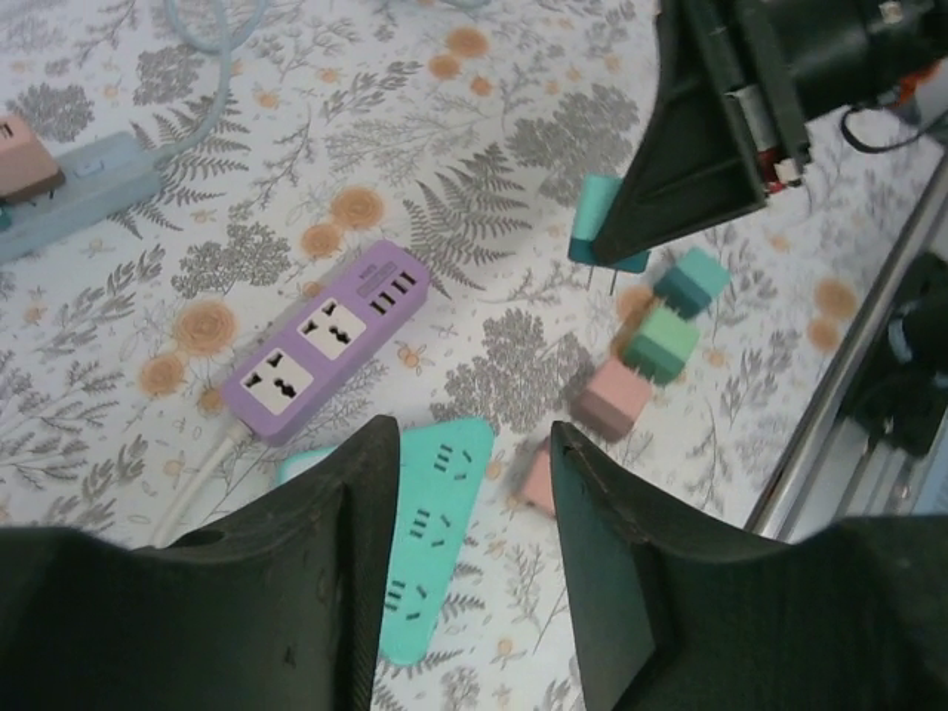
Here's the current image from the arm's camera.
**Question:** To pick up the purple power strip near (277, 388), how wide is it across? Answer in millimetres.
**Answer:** About 54 millimetres

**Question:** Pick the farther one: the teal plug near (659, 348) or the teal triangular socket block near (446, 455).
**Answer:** The teal plug

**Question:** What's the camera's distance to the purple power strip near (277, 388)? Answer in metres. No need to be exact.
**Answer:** About 0.36 metres

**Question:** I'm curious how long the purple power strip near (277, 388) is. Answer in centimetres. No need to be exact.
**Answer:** About 16 centimetres

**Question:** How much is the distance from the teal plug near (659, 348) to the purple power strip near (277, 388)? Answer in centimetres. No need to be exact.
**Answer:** About 27 centimetres

